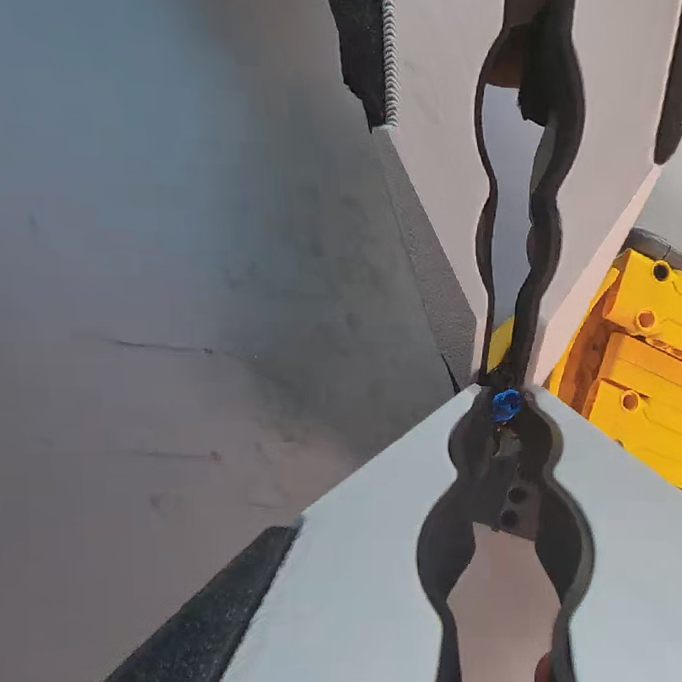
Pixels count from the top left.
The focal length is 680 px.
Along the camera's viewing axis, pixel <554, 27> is 152 millimeters out.
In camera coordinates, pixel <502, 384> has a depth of 163 millimeters.
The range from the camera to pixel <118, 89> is 281 millimeters.
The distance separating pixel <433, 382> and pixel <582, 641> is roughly 211 millimeters.
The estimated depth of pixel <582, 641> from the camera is 68 millimeters.
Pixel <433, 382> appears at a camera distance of 279 millimeters.
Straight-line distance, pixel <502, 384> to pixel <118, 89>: 187 millimeters.
